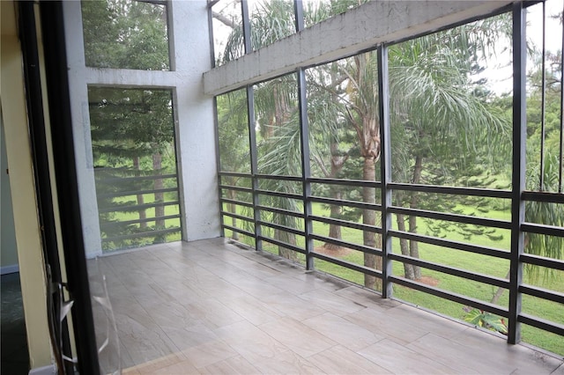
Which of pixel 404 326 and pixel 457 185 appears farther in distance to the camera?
pixel 457 185

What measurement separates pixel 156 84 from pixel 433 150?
91.4 inches

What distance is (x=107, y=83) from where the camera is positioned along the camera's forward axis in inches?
36.3

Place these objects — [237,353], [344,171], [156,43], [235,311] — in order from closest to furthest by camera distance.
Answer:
[237,353], [235,311], [156,43], [344,171]

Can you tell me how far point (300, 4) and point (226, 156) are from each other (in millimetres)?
2137

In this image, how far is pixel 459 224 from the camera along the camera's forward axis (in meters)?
2.80

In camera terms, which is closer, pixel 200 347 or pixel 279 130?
pixel 200 347

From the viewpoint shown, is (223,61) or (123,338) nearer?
(123,338)

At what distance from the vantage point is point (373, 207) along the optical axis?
2.81 meters

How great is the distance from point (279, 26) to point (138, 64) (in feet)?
7.14

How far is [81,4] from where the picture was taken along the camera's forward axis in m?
0.51

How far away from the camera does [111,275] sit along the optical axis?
784mm

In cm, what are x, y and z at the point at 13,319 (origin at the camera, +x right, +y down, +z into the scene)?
(-187, 92, 266)

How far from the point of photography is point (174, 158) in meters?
3.98

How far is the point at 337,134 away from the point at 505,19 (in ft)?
6.56

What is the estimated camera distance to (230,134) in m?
4.72

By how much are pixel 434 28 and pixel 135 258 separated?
2.09 m

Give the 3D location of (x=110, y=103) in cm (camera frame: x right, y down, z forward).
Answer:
(-49, -24, 109)

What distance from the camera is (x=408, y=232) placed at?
2.65 meters

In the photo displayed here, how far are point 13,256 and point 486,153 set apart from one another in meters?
4.38

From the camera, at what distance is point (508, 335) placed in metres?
2.04

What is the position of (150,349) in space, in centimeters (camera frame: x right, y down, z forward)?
(-75, 92, 217)

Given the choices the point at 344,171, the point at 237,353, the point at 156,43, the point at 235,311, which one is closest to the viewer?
the point at 237,353
